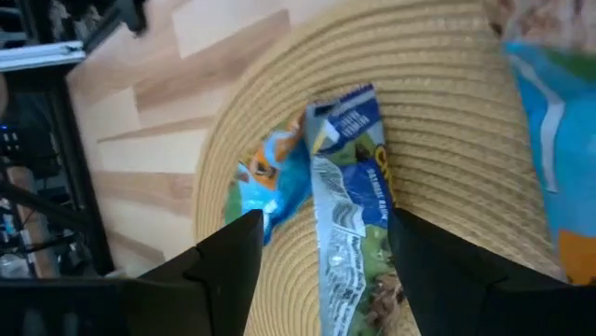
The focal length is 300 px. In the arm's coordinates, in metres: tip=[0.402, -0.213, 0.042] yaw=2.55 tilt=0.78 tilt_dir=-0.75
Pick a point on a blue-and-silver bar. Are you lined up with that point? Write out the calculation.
Blue-and-silver bar: pixel (347, 177)
Spot straight below the gripper: (361, 208)
Offset right in the picture ≈ -0.007 m
Offset up in the picture ≈ 0.012 m
Picture right, in the arm's axes = (cos(yaw), sin(yaw)) = (cos(2.55), sin(2.55)) = (-0.830, 0.558)
Picture up, in the arm's axes = (-sin(yaw), cos(yaw)) = (-0.558, -0.830)
Move = offset right × picture right + offset up × picture up = -0.007 × (-0.830, 0.558) + 0.012 × (-0.558, -0.830) = (-0.001, -0.014) m
Target = tip + move = (0.402, -0.213) + (-0.001, -0.014) = (0.401, -0.227) m
Length of the move = √((-0.001)² + (-0.014)²) = 0.014 m
Lined up (within 0.02 m)? 0.014 < 0.02, so yes
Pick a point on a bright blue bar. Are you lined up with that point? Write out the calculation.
Bright blue bar: pixel (271, 182)
Spot straight below the gripper: (361, 208)
Offset right in the picture ≈ -0.050 m
Offset up in the picture ≈ 0.003 m
Picture right, in the arm's axes = (cos(yaw), sin(yaw)) = (cos(2.55), sin(2.55)) = (-0.830, 0.558)
Picture up, in the arm's axes = (-sin(yaw), cos(yaw)) = (-0.558, -0.830)
Move = offset right × picture right + offset up × picture up = -0.050 × (-0.830, 0.558) + 0.003 × (-0.558, -0.830) = (0.040, -0.030) m
Target = tip + move = (0.402, -0.213) + (0.040, -0.030) = (0.442, -0.243) m
Length of the move = √(0.040² + (-0.030)²) = 0.050 m
Lined up (within 0.02 m)? 0.050 ≥ 0.02, so no
